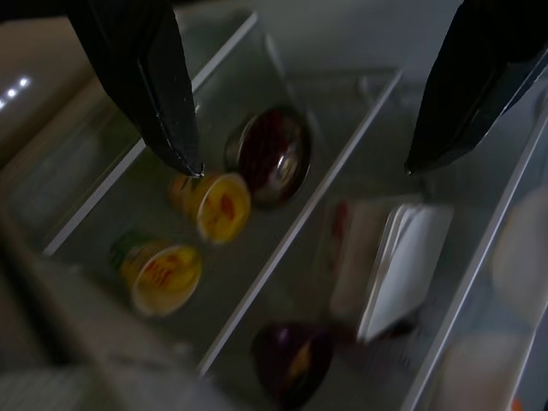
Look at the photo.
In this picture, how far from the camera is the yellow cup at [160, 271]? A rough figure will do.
46 centimetres
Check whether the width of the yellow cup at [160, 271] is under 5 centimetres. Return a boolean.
false
